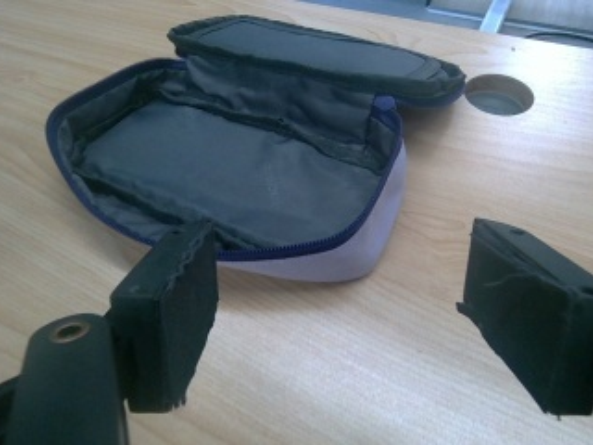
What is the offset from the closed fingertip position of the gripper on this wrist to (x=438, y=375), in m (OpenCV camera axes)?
(0.054, 0.062, 0.072)

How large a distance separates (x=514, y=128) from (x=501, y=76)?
0.061 m

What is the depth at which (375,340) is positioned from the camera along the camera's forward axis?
7.71 inches

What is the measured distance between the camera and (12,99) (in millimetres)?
340

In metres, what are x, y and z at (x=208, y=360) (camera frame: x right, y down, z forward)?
(-0.043, 0.067, 0.197)

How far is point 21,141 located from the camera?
0.307 metres

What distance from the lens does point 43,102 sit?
1.097 ft

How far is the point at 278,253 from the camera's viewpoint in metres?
0.187

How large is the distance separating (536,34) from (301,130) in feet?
4.812

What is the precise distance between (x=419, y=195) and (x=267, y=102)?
124 mm

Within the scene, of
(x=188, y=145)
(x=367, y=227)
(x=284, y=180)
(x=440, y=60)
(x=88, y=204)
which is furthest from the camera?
(x=440, y=60)

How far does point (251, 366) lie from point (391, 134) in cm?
14.9

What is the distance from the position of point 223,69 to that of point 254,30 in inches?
1.95

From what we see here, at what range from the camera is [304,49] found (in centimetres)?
28.4

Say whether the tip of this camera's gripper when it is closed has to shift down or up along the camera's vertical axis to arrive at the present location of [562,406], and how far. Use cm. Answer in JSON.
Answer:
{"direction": "down", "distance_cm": 2.5}

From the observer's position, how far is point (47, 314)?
21.9 cm

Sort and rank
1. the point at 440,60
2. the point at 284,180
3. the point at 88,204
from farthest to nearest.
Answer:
the point at 440,60, the point at 284,180, the point at 88,204

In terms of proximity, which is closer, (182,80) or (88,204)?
(88,204)

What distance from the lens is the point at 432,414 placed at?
17.4cm

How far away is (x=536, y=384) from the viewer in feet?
0.248

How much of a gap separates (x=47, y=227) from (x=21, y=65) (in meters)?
0.208

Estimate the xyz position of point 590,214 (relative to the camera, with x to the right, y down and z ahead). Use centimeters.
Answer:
(17.0, -0.5, 22.7)

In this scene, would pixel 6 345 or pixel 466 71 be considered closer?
pixel 6 345

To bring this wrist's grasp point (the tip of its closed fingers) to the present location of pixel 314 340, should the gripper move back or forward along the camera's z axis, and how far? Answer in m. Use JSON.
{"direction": "forward", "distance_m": 0.086}

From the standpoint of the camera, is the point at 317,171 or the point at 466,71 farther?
the point at 466,71

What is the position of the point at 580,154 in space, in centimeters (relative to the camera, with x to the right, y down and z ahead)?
(18.5, -4.4, 25.5)

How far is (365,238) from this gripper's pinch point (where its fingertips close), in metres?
0.086
